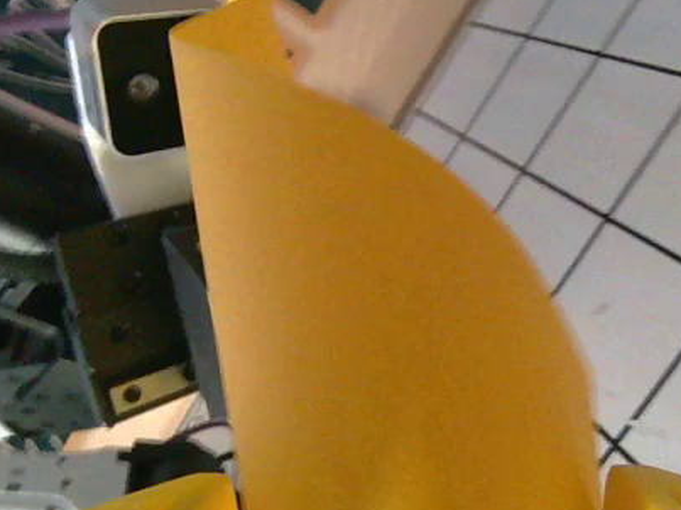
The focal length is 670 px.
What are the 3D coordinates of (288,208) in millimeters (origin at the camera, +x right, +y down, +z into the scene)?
(-7, -6, 93)

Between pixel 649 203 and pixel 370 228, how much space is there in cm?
34.2

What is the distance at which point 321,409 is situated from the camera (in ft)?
0.298

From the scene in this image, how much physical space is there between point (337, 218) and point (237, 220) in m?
0.015

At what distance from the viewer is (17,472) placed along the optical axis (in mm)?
433

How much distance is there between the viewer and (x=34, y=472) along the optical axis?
437 millimetres

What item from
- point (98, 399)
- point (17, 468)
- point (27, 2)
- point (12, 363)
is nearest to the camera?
point (98, 399)

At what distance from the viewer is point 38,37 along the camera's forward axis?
624mm

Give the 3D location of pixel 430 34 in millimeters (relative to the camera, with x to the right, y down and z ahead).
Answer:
(100, -244, 733)

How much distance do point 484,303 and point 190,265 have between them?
0.378 feet

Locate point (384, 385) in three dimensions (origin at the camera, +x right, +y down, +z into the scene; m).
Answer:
(0.006, 0.017, 0.089)

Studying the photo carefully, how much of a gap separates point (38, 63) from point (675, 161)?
0.549 m

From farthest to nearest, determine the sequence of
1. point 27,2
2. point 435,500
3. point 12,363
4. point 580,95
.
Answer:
1. point 27,2
2. point 580,95
3. point 12,363
4. point 435,500

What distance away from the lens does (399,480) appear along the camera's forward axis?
0.288 ft

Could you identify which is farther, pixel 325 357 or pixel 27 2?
pixel 27 2

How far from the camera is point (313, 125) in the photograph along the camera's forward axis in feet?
0.308

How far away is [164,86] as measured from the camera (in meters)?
0.200

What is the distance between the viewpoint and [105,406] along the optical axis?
8.66 inches

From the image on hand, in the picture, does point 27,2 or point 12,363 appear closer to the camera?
point 12,363

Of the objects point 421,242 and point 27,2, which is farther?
point 27,2

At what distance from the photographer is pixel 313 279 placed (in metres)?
0.091

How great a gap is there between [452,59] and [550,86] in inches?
6.66

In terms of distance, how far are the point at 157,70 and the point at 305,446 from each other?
0.140m
